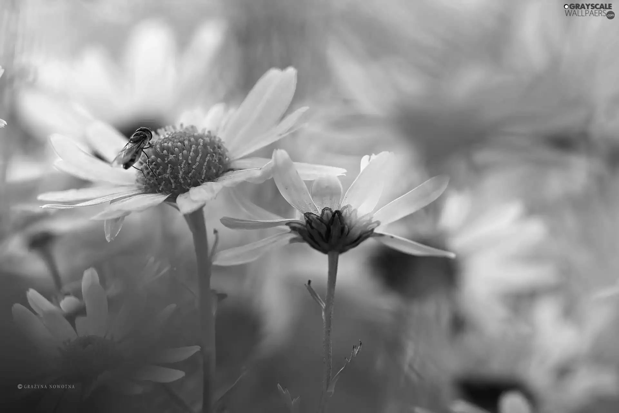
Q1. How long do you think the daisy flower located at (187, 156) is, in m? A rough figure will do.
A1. 0.05

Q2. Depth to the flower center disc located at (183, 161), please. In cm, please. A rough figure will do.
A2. 18

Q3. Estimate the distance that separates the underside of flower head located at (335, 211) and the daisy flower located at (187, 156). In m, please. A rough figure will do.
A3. 0.04

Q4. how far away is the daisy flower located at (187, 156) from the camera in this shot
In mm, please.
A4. 182

